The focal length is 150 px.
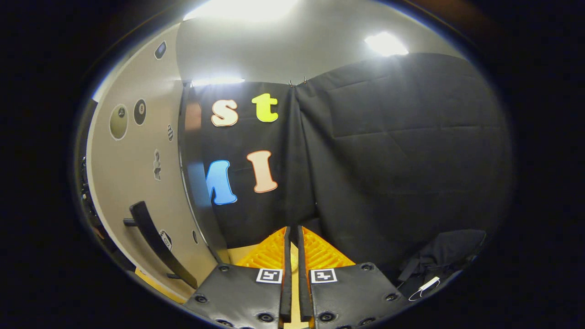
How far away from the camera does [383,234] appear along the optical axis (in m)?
0.690

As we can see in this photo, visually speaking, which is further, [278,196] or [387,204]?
[278,196]

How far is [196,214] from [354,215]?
0.850 meters

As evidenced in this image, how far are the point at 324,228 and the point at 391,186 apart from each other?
578mm

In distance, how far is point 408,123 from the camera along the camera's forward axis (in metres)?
0.537

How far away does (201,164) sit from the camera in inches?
21.17

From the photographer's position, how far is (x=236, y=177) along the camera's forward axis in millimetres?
866

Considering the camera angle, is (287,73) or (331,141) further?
(287,73)

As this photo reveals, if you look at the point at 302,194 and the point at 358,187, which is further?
the point at 302,194

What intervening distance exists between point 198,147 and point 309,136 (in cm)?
73.5

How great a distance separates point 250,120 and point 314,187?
2.299ft

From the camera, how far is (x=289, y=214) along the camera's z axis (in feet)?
3.423

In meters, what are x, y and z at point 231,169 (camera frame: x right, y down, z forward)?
(-0.385, 0.009, 0.855)

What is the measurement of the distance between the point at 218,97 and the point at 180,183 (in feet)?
2.719

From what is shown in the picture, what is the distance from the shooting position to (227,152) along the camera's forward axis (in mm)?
845

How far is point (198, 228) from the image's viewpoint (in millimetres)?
322

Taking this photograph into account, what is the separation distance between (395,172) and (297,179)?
2.170 feet

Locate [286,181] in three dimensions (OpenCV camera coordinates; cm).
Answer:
(-5.1, 11.3, 105.7)

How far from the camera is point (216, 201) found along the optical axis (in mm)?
778

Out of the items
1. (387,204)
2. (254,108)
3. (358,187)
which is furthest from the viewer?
(254,108)

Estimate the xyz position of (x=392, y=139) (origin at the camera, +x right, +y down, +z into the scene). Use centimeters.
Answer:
(52.0, -17.0, 62.2)

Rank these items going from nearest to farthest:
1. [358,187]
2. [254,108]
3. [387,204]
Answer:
[387,204], [358,187], [254,108]

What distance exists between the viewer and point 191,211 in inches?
12.34
